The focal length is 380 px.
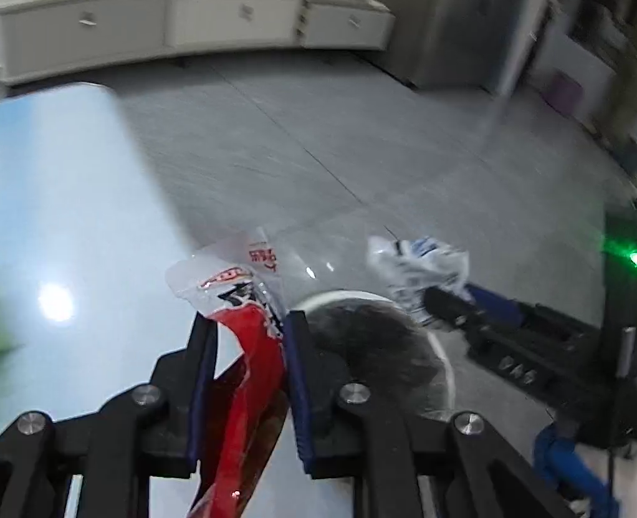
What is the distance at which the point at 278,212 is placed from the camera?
0.970m

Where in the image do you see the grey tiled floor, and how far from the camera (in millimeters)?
(318, 138), 1269 millimeters

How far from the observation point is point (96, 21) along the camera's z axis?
3.015 ft

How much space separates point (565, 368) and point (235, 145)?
1.110 m

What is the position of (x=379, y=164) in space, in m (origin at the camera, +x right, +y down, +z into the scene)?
(0.214, -0.315, 1.262)

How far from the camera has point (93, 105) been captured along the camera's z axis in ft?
1.057

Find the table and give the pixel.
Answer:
(82, 212)

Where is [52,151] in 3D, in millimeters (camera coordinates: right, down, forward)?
(-231, -92, 266)

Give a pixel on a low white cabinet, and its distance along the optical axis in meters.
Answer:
(188, 19), 1.144 meters

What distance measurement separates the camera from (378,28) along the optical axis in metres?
1.694

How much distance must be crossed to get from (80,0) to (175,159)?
64.6cm

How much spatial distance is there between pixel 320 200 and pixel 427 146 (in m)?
0.672

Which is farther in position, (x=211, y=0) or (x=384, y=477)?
(x=211, y=0)

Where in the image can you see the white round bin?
(440, 350)

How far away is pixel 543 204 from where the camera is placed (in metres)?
1.474

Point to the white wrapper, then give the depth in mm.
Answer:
[417, 269], 251 mm

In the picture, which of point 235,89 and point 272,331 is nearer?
point 272,331

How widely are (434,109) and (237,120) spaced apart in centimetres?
108.5

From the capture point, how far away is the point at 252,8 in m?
1.273

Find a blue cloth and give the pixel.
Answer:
(574, 474)

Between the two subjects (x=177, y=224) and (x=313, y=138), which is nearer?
(x=177, y=224)

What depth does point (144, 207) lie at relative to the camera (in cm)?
25.9

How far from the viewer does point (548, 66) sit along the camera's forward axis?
2.847 meters
